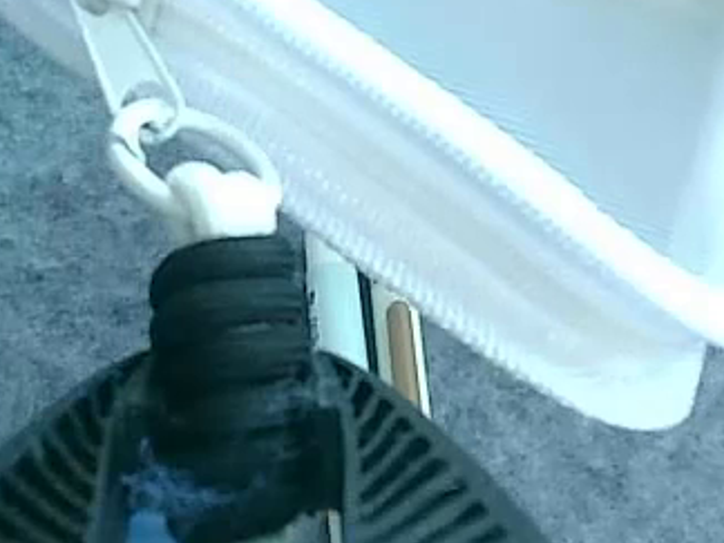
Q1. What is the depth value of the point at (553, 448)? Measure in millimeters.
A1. 231

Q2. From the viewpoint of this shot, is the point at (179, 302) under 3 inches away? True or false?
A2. False.

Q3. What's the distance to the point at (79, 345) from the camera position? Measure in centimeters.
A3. 22.0

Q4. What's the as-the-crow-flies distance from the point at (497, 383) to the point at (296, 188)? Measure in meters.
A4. 0.108

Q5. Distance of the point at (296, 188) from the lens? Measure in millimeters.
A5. 143

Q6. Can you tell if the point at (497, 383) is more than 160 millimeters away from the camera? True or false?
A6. True.

